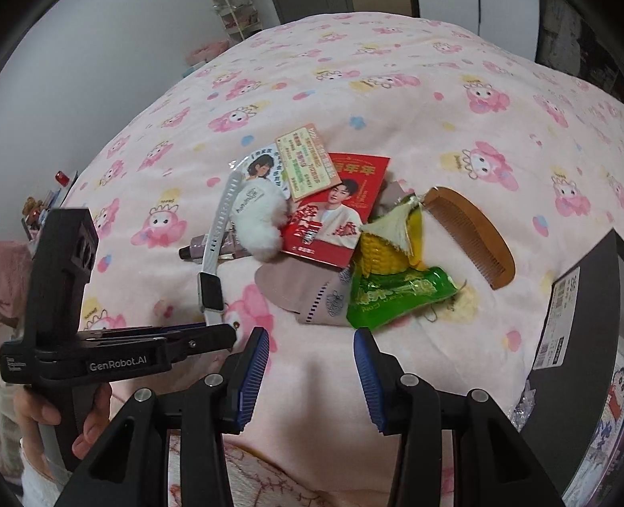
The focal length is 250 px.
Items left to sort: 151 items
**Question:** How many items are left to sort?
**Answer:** 151 items

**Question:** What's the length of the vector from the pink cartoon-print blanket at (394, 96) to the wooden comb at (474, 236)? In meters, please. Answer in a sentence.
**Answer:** They're about 0.208 m apart.

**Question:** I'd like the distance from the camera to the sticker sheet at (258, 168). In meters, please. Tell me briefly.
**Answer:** 0.281 m.

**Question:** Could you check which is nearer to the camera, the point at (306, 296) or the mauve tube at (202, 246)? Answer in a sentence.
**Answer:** The point at (306, 296) is closer to the camera.

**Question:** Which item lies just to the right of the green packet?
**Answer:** A brown comb

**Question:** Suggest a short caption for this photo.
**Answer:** Small items piled on a cartoon-print bed

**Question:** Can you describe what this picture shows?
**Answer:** A black gripper is held over a bed with a pink cartoon-print cover, where a comb, a smartwatch, a green packet, a white fluffy item and a red printed item with a person on it lie in a pile.

